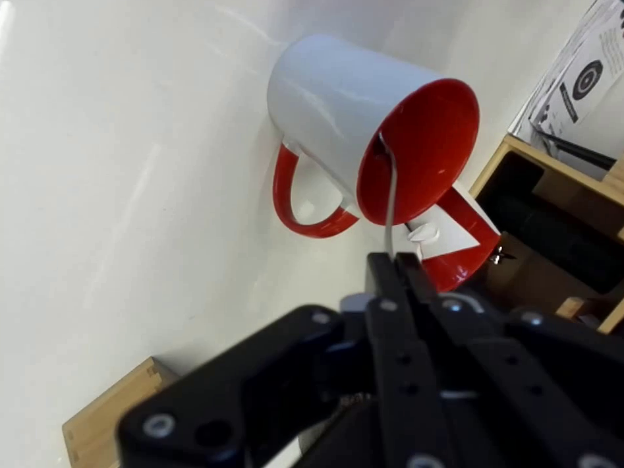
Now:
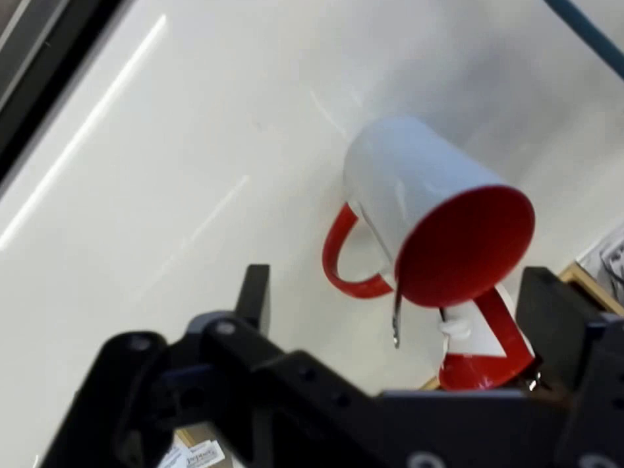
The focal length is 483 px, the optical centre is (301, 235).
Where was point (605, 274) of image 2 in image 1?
[536, 136]
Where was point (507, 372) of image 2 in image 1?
[480, 257]
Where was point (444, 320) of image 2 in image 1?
[411, 230]
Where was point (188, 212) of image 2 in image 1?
[119, 206]
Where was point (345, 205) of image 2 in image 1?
[282, 148]
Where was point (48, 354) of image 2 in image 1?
[22, 401]
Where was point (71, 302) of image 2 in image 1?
[25, 341]
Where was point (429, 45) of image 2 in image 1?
out of view
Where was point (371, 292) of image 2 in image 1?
[336, 228]
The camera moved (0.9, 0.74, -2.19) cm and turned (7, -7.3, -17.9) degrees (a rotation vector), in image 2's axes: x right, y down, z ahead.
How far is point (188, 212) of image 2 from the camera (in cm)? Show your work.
In image 1: (119, 206)
Lens distortion: small
Corrected for the turn = (119, 206) rotated by (-7, 7.3, 17.9) degrees = (194, 221)
Disparity in y = 221 - 212 = 9 px, too small to triangulate
Depth by eye ~ 34.7 cm
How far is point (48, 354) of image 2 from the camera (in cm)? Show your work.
In image 1: (22, 401)
Lens distortion: small
Corrected for the turn = (22, 401) rotated by (-7, 7.3, 17.9) degrees = (45, 371)
Disparity in y = 371 - 354 = 17 px
Pixels from centre = 371 - 235 = 136 px
Depth = (focal length * move down - pixels from centre * move ahead) / disparity = (483 * 0.74 - 136 * (-2.19)) / 17 = (357.42 - (-297.84)) / 17 = 655.26 / 17 = 38.5 cm
